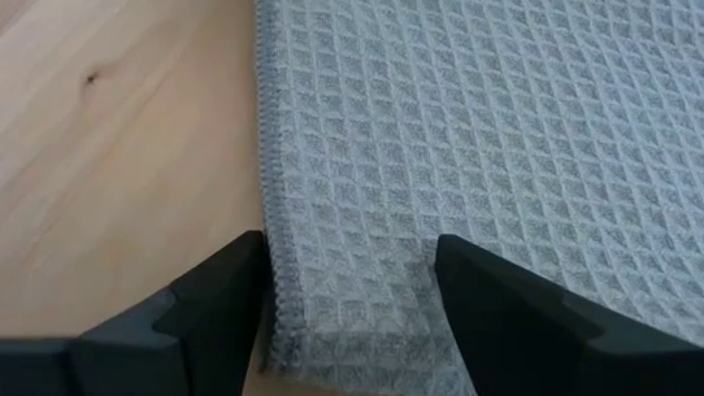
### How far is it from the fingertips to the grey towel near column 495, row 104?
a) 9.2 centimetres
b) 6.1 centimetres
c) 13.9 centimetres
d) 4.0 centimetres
b

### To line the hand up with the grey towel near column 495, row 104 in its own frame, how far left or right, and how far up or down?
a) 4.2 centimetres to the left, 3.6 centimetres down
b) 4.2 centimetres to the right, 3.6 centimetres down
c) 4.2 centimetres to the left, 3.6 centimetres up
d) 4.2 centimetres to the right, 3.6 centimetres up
d

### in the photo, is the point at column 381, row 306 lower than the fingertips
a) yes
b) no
a

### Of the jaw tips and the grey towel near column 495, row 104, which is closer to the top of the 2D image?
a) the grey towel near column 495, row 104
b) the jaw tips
a

